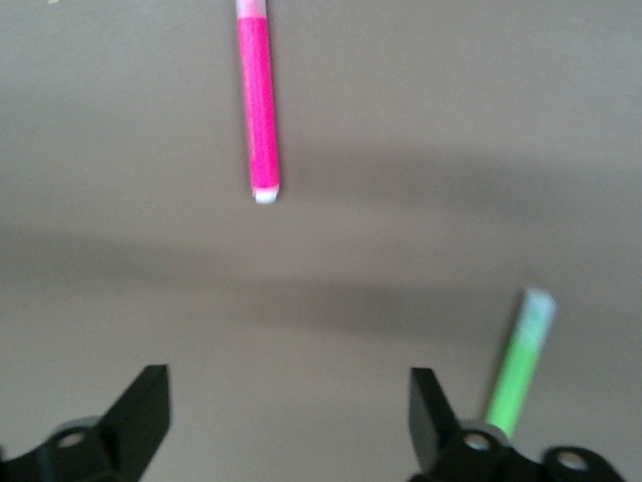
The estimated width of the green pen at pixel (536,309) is 2.1 centimetres.
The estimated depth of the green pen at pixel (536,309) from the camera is 29.9 centimetres.
